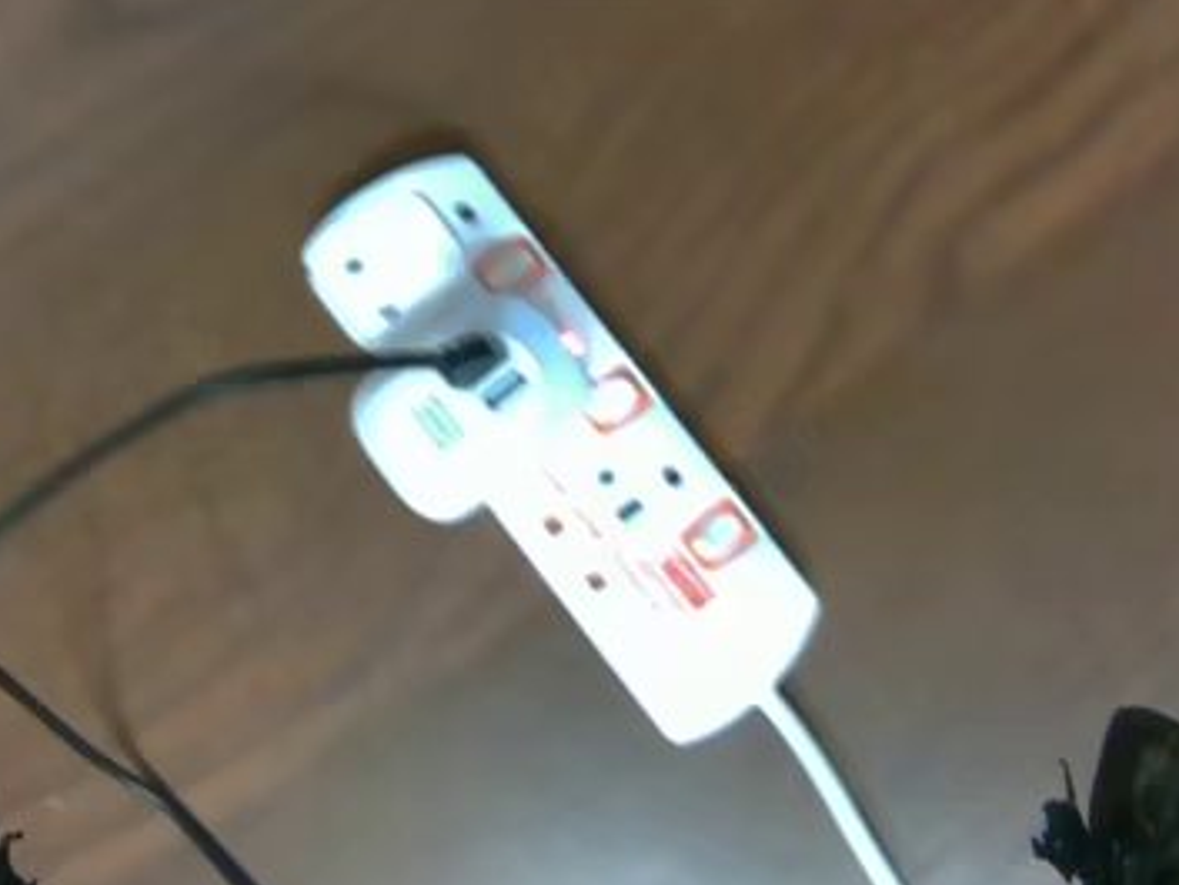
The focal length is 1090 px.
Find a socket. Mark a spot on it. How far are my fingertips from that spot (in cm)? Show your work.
Where the fingertips would meet: at (504, 843), depth ≈ 9.5 cm
Socket: at (566, 452), depth ≈ 34.9 cm
Forward = object depth - fingertip depth = 34.9 - 9.5 = 25.4 cm
Right of the fingertips ≈ 1.9 cm
Down from the fingertips ≈ -3.3 cm
Straight-line distance = √(forward² + right² + down²) = √(25.4² + 1.9² + (-3.3)²) = 25.7 cm
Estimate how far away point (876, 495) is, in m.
0.360
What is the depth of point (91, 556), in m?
0.399
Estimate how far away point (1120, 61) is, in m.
0.352
